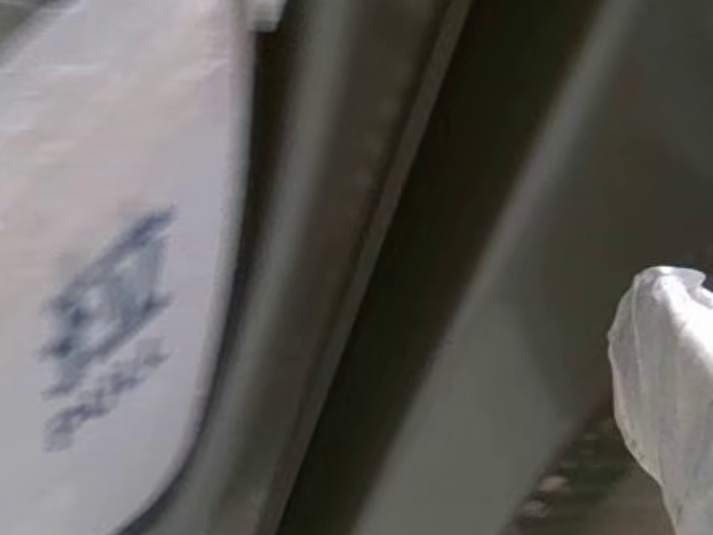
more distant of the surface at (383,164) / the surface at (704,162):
The surface at (704,162)
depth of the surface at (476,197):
253 mm
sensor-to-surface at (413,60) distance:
222 mm
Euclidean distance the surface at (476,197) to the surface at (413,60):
43 mm
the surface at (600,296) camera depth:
323 mm
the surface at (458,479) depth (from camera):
359 mm
